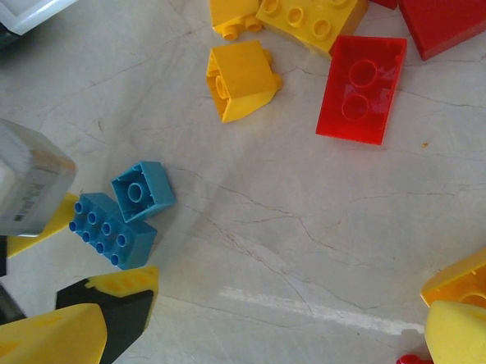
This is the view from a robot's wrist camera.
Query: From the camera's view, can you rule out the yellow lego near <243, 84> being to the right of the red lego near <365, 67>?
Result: yes
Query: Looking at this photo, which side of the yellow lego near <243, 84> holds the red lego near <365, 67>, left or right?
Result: right
